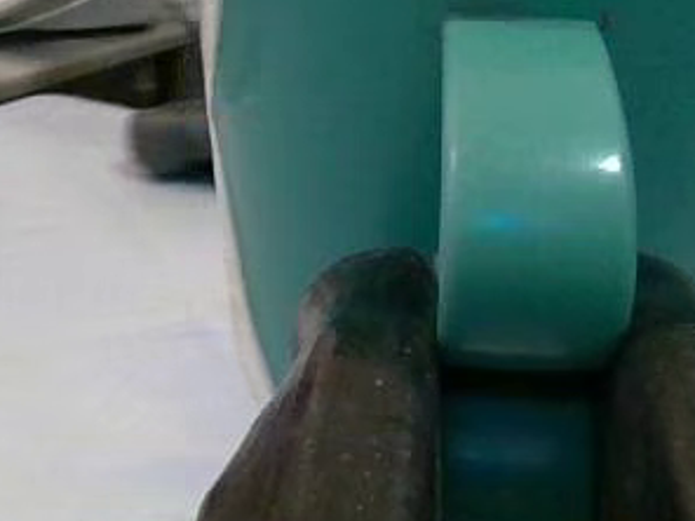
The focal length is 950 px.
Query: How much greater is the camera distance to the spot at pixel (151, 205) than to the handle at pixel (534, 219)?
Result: 41.6cm
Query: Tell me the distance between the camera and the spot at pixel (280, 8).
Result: 10.6cm
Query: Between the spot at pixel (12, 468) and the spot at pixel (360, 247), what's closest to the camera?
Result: the spot at pixel (360, 247)
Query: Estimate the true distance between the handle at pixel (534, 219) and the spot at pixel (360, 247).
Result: 4.1cm
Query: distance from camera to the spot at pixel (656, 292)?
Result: 8.1cm
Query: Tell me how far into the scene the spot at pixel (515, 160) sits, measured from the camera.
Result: 7.6cm
